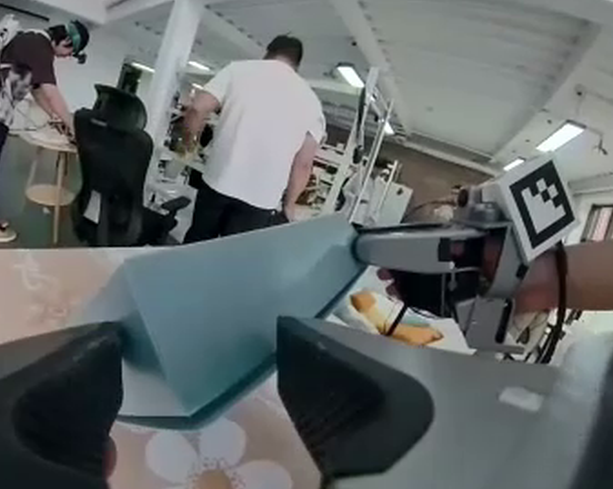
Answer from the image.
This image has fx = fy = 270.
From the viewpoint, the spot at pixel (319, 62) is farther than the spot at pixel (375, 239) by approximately 3.62 metres.
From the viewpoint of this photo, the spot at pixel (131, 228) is 1.12 metres away.
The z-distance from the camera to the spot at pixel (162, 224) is 1.37 metres.
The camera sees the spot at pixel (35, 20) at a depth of 2.00 metres.
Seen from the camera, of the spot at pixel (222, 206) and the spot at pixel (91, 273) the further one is the spot at pixel (222, 206).
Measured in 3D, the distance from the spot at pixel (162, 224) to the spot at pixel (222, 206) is 0.43 metres.
